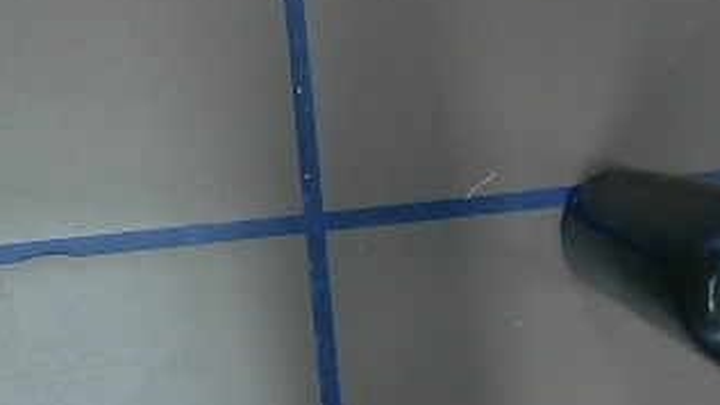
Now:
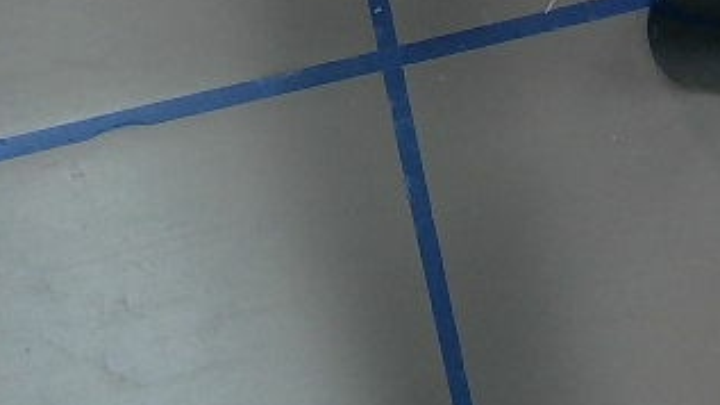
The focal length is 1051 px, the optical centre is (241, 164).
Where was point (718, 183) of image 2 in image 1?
[613, 378]
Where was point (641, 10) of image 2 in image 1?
[556, 208]
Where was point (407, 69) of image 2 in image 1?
[330, 234]
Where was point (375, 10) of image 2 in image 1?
[306, 176]
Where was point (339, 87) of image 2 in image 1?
[263, 243]
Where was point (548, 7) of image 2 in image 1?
[469, 193]
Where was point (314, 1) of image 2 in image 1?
[249, 159]
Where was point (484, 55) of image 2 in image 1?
[404, 230]
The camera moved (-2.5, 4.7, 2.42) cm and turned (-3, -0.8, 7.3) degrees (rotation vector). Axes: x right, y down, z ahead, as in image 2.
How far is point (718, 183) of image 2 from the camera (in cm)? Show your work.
Same point in image 1: (613, 378)
Lens distortion: small
Without the rotation = (613, 378) rotated by (3, 0.8, -7.3) degrees = (647, 273)
Parallax in y = 273 - 183 = 90 px
Pixels from centre = 273 - 164 = 109 px
Depth = (focal length * move down - pixels from centre * move ahead) / parallax = (1051 * 4.7 - 109 * 2.42) / 90 = (4939.7 - 263.78) / 90 = 4675.92 / 90 = 52.0 cm
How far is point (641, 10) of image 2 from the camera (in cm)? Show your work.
Same point in image 1: (556, 208)
Lens distortion: small
Without the rotation = (556, 208) rotated by (3, 0.8, -7.3) degrees = (572, 112)
Parallax in y = 112 - 10 = 102 px
Pixels from centre = 112 - 164 = -52 px
Depth = (focal length * move down - pixels from centre * move ahead) / parallax = (1051 * 4.7 - (-52) * 2.42) / 102 = (4939.7 - (-125.84)) / 102 = 5065.54 / 102 = 49.7 cm
